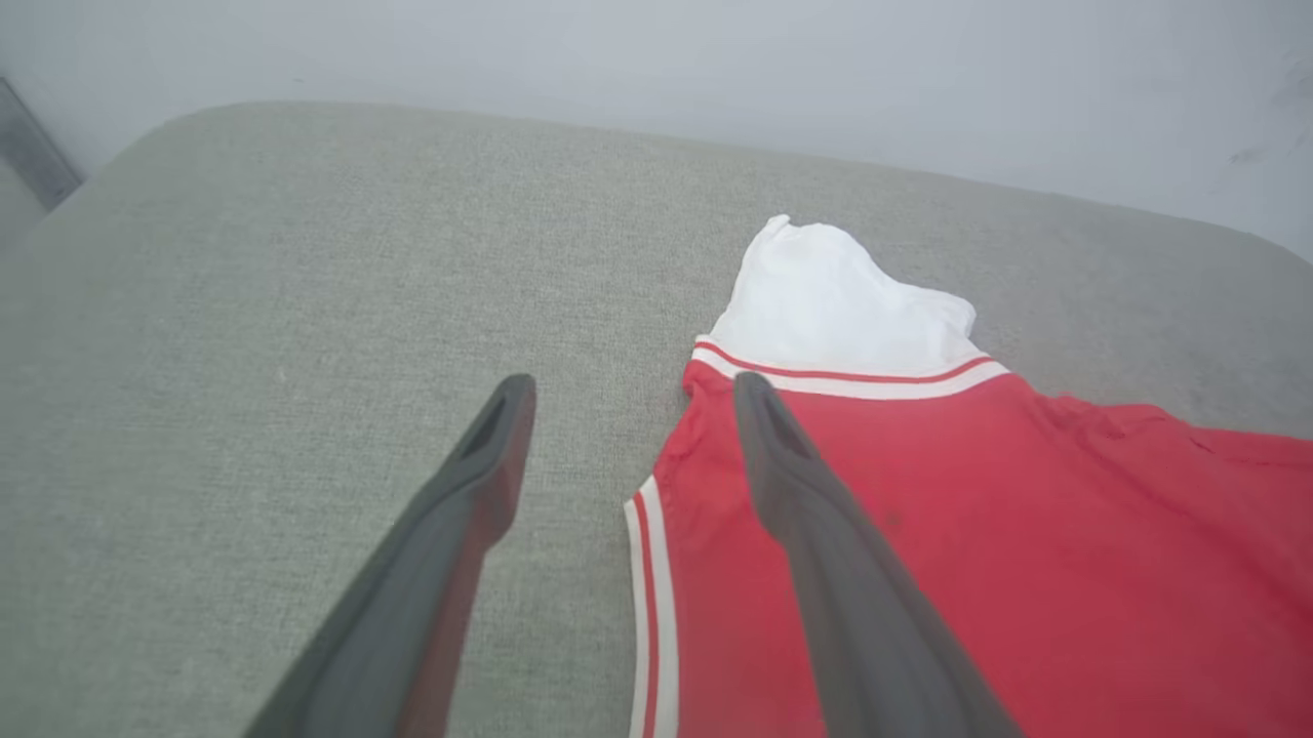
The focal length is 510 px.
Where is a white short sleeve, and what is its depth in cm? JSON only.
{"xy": [832, 306], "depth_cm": 28.0}
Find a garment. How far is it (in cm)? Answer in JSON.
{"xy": [1026, 534], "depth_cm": 21.5}
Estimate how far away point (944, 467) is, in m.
0.227
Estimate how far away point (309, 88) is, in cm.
52.4
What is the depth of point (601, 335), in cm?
25.4
